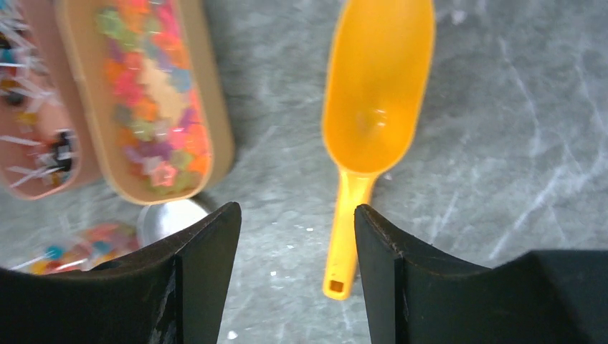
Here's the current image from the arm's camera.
Prompt: Are the gripper fingertips closer than 0.2 metres to the scoop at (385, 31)?
Response: Yes

